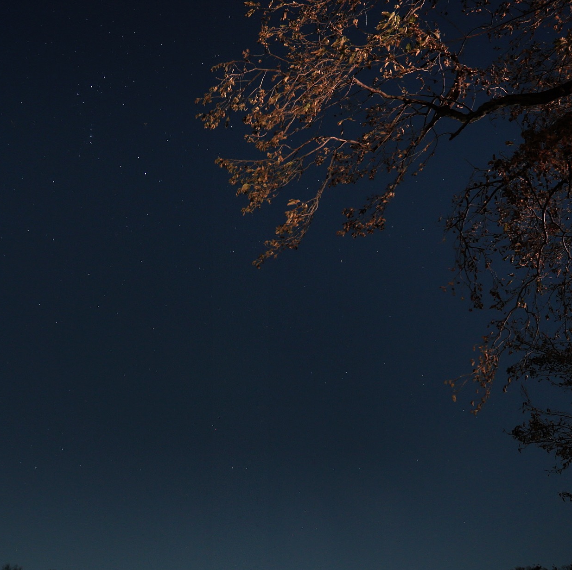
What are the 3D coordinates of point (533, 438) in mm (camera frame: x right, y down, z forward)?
(3245, 2053, 7468)

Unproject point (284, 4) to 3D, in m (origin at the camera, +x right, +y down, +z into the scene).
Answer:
(-0.04, -2.64, 5.56)

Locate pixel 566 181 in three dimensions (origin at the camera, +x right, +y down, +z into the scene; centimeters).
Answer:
(257, -93, 549)

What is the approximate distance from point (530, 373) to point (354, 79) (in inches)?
161

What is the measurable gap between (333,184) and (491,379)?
111 inches

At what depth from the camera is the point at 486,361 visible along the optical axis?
21.1 ft

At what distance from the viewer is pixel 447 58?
5.55 metres

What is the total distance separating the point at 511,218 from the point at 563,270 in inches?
37.7

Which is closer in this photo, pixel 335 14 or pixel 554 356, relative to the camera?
pixel 335 14

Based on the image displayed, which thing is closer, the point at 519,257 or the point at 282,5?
the point at 282,5

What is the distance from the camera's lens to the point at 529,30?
5818 millimetres

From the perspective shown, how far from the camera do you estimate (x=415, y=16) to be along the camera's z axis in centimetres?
480

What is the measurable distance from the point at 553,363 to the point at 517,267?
1.46 m

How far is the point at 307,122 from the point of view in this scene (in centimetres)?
588

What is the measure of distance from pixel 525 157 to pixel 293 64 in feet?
7.67

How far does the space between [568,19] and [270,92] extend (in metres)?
2.76

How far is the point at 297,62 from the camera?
18.5ft

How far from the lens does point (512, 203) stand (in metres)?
6.00

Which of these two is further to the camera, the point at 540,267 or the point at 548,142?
the point at 540,267

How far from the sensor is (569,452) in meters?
7.24

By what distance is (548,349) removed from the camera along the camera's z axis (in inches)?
281
